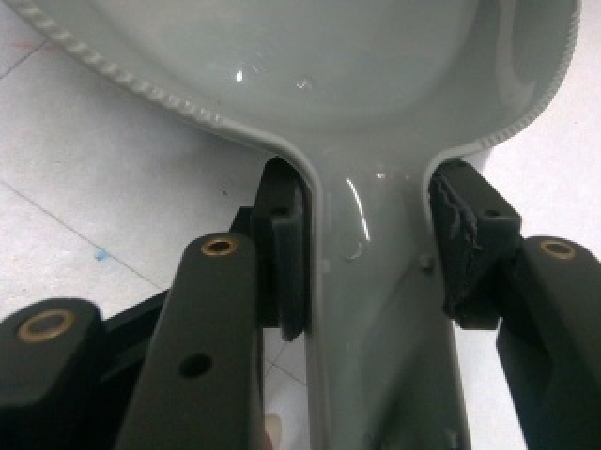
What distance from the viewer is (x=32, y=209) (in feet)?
0.33

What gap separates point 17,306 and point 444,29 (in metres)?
0.14

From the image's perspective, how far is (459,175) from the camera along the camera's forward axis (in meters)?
0.09

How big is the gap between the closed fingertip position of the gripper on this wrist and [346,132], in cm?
2.1

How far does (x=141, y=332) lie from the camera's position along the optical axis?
0.07 meters

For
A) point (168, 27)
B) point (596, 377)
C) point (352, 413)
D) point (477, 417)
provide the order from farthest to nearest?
point (477, 417) → point (168, 27) → point (352, 413) → point (596, 377)

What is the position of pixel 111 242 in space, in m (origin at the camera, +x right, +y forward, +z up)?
(-0.046, 0.104, -0.004)

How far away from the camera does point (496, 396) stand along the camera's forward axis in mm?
129

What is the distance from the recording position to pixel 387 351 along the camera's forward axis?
0.08 meters

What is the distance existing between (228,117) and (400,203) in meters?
0.04

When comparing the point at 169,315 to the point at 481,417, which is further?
the point at 481,417

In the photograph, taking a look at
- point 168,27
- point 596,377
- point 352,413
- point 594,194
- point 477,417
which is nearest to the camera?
point 596,377

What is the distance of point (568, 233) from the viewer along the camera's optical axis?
148 mm

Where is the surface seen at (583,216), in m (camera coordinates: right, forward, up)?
(0.113, 0.152, 0.003)

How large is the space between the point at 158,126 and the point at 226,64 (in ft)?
0.08

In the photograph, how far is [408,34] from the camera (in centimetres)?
13.0

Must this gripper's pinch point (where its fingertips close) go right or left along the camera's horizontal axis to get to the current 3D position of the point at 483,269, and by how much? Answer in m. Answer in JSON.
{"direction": "right", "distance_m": 0.021}

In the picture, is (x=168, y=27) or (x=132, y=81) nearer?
(x=132, y=81)

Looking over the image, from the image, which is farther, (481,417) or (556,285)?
(481,417)

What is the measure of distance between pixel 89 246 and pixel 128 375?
0.05 metres

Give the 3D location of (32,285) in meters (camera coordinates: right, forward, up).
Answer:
(-0.060, 0.098, -0.014)

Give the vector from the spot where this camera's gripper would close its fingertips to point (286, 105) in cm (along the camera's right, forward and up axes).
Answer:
(-1.8, 0.5, 2.8)

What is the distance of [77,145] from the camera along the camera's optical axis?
0.10m

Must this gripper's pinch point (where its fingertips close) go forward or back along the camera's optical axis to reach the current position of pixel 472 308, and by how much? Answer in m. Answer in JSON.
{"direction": "back", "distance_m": 0.025}

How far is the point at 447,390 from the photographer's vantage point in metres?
0.07

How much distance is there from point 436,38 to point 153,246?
110 millimetres

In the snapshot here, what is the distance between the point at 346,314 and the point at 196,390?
40mm
